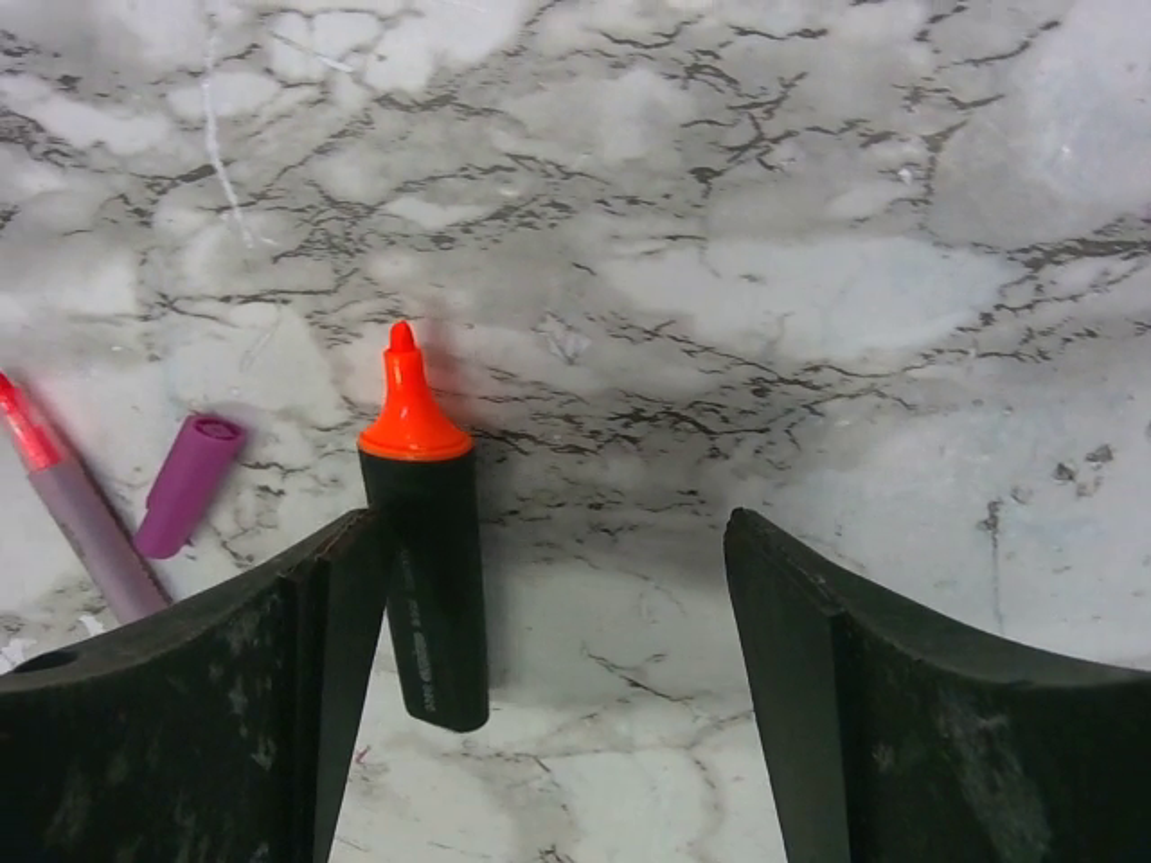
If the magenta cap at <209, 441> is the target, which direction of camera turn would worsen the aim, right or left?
right
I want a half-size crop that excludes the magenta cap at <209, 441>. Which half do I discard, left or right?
left
